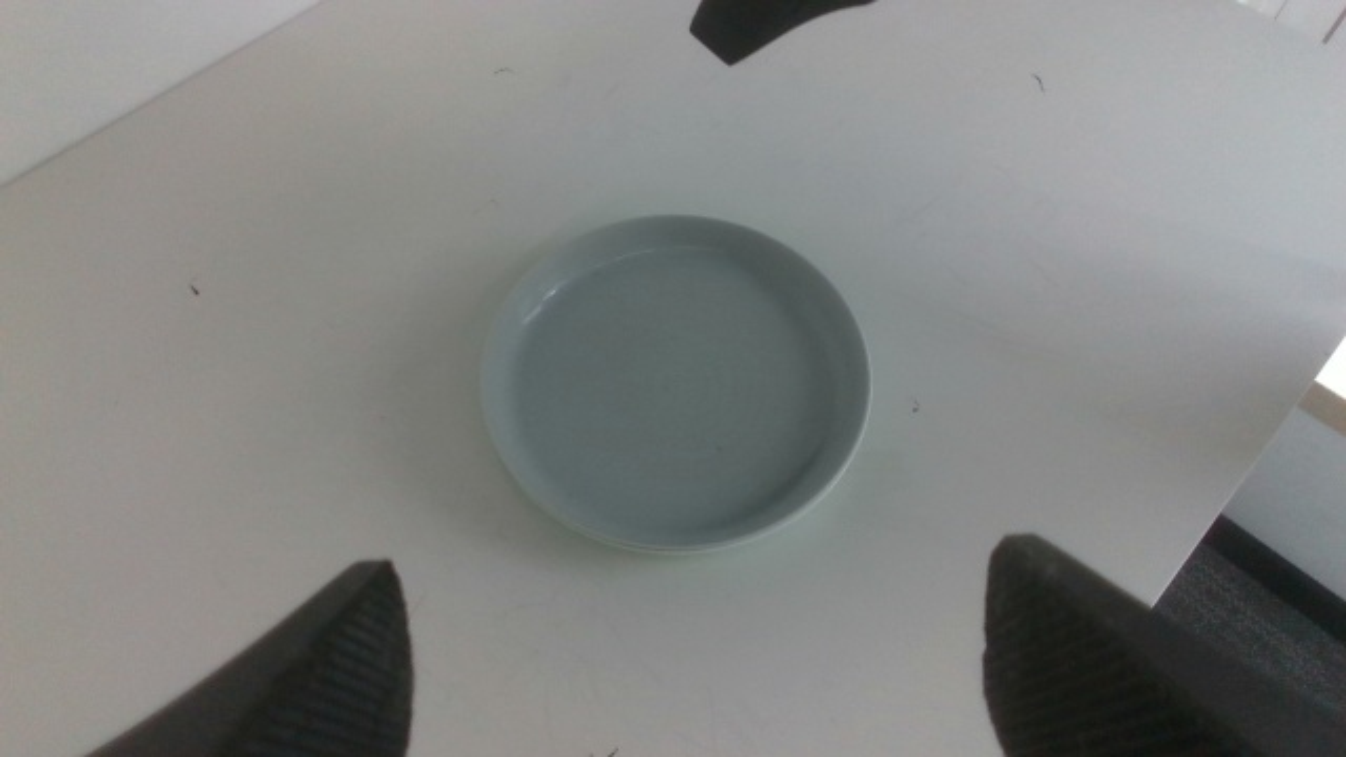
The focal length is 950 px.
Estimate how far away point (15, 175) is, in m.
0.554
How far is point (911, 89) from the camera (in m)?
0.613
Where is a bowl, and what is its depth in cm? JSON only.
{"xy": [678, 383], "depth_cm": 48.6}
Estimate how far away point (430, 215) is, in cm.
56.3
